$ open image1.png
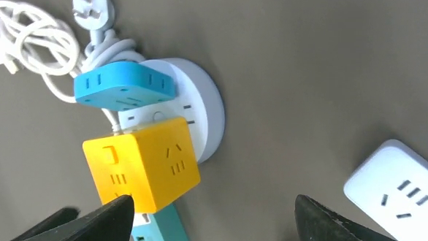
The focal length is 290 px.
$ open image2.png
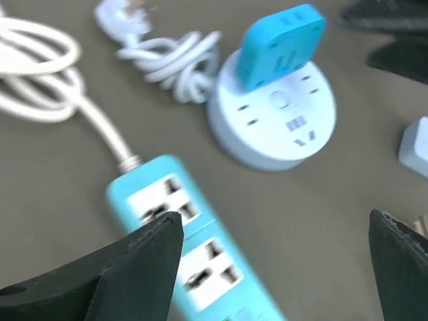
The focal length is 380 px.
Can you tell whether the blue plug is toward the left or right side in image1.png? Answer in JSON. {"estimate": "left"}
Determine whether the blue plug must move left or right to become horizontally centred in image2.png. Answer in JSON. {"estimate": "left"}
